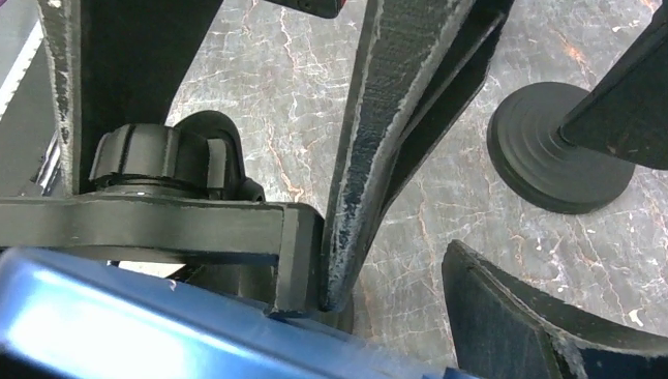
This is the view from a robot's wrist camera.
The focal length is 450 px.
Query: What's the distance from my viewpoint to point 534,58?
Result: Roughly 0.389 m
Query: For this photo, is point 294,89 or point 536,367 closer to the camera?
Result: Point 536,367
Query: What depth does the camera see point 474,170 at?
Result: Roughly 0.339 m
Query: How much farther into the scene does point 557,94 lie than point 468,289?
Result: Roughly 0.239 m
